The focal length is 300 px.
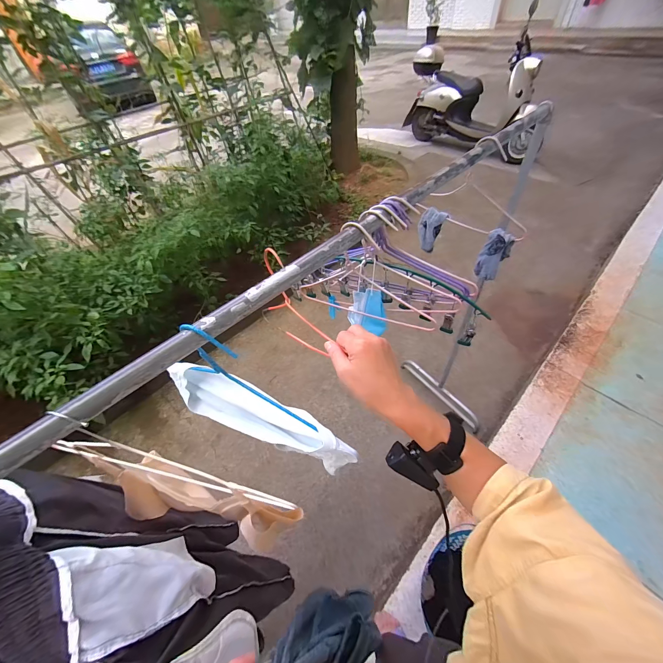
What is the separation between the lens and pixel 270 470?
1527mm

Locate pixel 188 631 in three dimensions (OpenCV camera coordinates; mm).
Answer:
(-164, 344, 338)

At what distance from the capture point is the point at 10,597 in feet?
0.88

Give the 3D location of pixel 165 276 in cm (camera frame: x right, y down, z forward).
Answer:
(-94.1, -31.1, 167.4)

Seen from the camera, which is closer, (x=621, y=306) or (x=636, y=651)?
(x=636, y=651)

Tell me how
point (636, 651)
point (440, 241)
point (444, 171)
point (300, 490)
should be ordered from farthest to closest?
1. point (440, 241)
2. point (300, 490)
3. point (444, 171)
4. point (636, 651)

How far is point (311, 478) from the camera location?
146.4 centimetres

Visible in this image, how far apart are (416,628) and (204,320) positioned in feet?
4.41

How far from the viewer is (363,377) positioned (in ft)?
1.17

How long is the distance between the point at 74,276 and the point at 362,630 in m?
2.06

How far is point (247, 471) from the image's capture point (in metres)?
1.55

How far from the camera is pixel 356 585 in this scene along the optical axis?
3.998 feet

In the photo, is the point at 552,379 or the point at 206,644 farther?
the point at 552,379

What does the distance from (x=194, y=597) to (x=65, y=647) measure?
133 mm

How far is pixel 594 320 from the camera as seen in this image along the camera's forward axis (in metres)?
2.04

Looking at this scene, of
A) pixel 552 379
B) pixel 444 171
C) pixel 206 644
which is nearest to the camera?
pixel 206 644

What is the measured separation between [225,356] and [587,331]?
2.47m

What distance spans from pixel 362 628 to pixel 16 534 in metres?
0.45

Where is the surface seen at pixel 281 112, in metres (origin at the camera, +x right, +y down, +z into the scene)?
(-0.385, -1.698, 2.286)

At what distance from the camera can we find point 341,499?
1403 millimetres

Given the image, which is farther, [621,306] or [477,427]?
[621,306]

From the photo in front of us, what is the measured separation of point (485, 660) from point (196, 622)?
34.4 centimetres

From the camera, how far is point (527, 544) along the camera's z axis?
0.28 m
